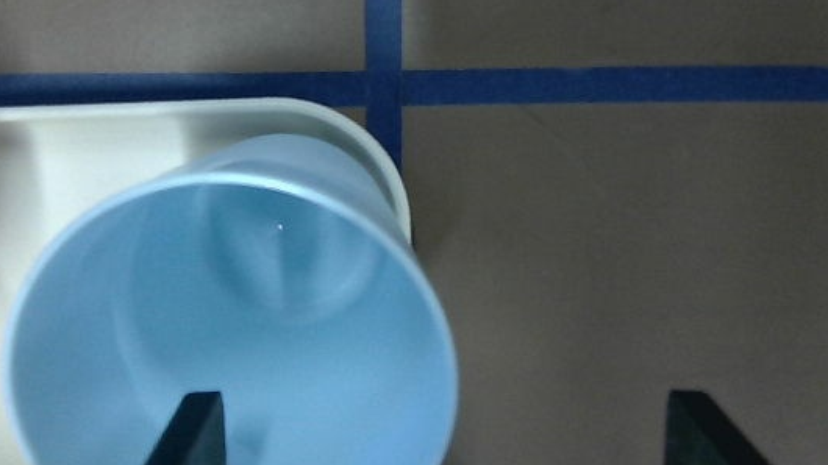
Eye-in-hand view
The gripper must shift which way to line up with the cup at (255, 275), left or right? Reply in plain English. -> To grasp the cup at (255, 275), the jaws have to slide left.
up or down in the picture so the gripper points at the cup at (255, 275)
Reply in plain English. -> Seen from the hand camera, aiming at the cup at (255, 275) calls for a shift up.
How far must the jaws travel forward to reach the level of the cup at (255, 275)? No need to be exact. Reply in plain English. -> Looking down the gripper's axis, the fingertips are behind the cup at (255, 275) by 47 mm.
